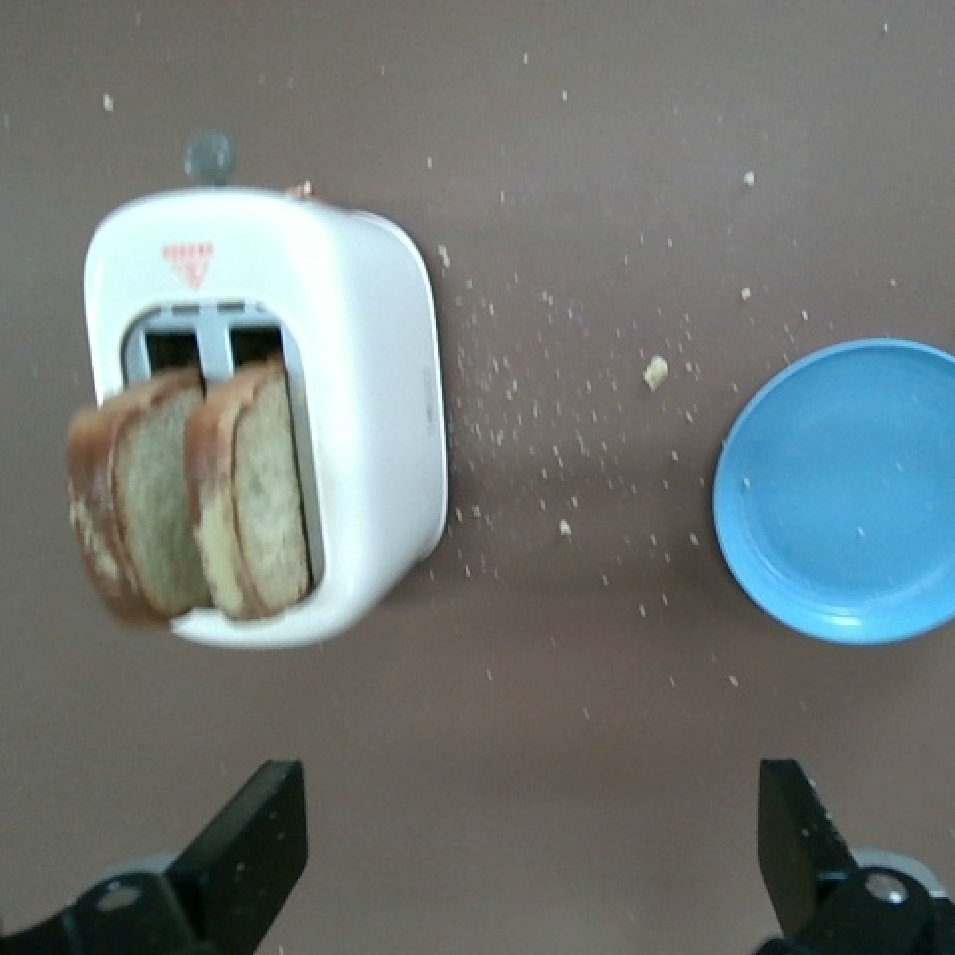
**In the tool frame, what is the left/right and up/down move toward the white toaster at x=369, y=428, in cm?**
Left by 9.5 centimeters and up by 7.1 centimeters.

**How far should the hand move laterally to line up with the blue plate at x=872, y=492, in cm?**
Right by 20.0 centimeters.

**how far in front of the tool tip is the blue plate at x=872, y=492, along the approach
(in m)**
0.346 meters.

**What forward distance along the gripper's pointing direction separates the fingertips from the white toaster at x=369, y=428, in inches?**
8.6 inches.

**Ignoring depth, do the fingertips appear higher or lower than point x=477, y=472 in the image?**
Lower.

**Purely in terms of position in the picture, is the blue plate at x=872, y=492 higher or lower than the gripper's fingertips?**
Higher.

